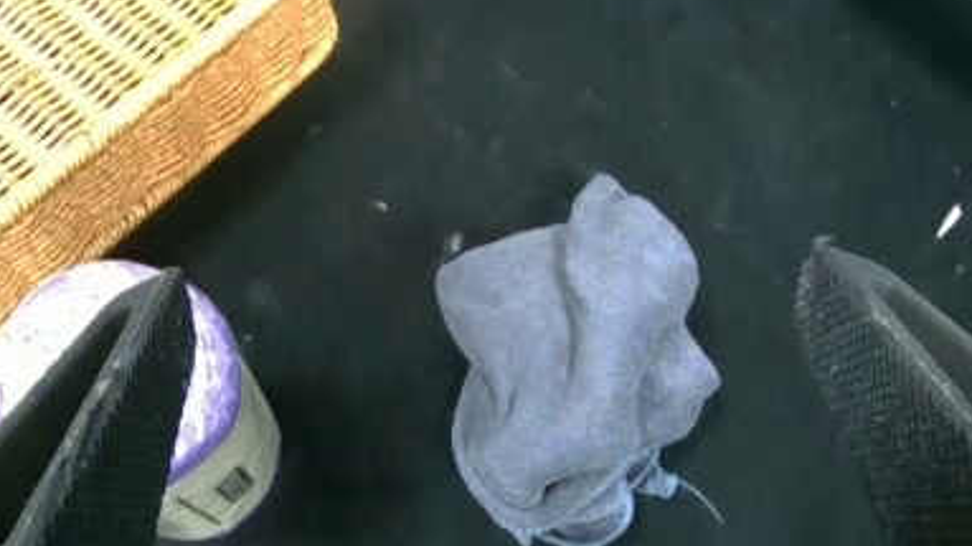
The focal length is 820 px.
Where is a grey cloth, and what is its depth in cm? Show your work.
Position in the image: (564, 300)
Endpoints: (504, 239), (652, 494)
Apparent span = √((652 - 504)² + (494 - 239)²) = 295 px
Real span ≈ 11.3 cm
Depth = focal length × real span / apparent span = 820 × 11.3 / 295 = 31.4 cm
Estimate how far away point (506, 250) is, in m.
0.302
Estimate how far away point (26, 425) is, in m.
0.084
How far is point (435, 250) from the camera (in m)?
0.343
